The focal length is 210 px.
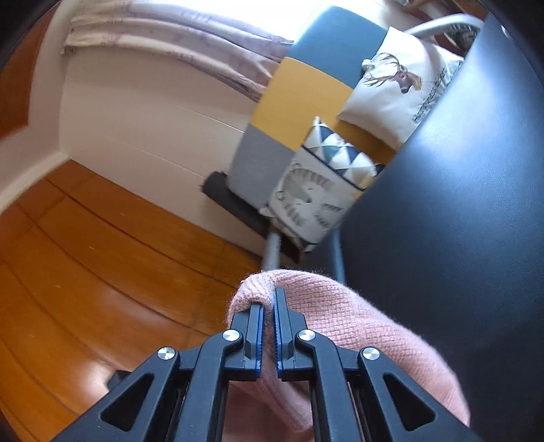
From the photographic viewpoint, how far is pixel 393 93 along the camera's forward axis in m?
0.469

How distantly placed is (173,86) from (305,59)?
81.6 cm

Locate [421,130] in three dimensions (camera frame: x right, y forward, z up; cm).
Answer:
(23.6, 22.6, 16.6)

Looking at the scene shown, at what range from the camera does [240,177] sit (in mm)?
1051

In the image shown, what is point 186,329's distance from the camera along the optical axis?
3.261ft

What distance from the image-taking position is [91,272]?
2.852ft

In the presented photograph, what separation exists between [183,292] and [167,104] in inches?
46.38

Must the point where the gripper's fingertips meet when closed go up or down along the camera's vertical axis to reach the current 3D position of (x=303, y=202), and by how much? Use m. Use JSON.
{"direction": "up", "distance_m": 0.186}

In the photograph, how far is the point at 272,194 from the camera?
0.992 m

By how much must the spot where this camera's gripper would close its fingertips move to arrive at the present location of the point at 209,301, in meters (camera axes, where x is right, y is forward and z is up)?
(-0.349, 1.061, -0.338)

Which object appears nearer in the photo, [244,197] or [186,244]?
[244,197]

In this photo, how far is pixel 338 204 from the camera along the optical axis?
768 mm

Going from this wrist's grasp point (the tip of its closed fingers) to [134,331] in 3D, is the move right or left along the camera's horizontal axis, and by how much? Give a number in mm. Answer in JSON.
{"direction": "left", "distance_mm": 674}

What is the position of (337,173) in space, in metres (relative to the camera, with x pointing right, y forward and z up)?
(0.257, 0.719, 0.242)

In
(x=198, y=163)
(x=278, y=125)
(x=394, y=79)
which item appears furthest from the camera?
(x=198, y=163)

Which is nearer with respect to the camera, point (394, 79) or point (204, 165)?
point (394, 79)

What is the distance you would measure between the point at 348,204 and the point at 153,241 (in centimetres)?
118.2

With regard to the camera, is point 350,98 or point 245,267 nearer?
point 350,98

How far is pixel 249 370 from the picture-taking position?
66 mm

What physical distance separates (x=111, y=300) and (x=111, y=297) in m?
0.019

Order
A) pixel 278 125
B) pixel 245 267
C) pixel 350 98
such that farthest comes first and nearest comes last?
pixel 245 267 → pixel 278 125 → pixel 350 98

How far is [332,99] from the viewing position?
683 millimetres

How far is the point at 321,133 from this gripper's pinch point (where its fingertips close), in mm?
765

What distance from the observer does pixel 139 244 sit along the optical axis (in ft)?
3.846

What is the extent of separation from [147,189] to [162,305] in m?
0.904

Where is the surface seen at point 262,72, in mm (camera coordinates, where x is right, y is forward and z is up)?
(-24, 796, 820)

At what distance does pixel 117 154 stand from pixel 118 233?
64.9cm
